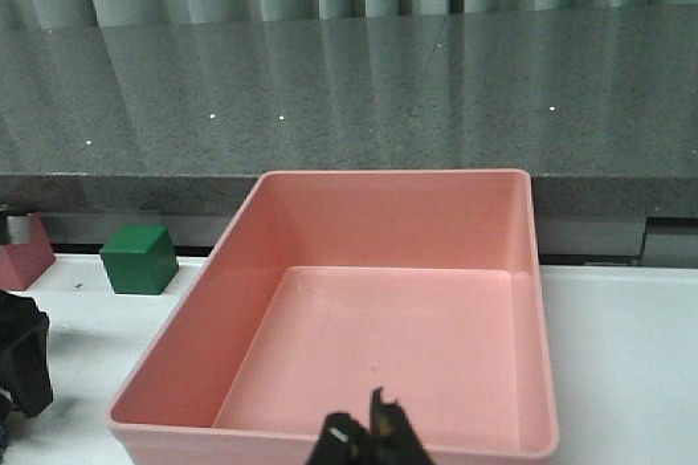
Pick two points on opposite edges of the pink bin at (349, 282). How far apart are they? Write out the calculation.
Real span ≈ 23.5 cm
Edge pixels: (158, 337), (549, 364)
Apparent span = sqrt((549 - 158)^2 + (364 - 337)^2) = 392 px
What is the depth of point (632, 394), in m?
0.477
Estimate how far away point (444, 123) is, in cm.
68.9
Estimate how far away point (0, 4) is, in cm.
126.4
